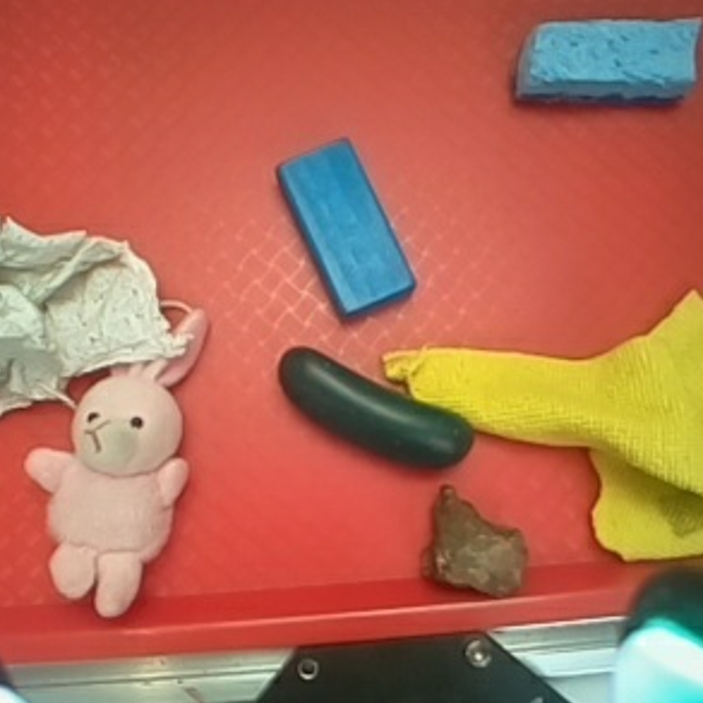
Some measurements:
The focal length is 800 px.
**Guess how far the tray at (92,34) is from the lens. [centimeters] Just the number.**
30.2

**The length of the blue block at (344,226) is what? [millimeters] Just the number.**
60

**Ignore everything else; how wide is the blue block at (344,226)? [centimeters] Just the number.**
3.1

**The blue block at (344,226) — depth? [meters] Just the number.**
0.279

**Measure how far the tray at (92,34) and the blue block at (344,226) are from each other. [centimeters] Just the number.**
13.0

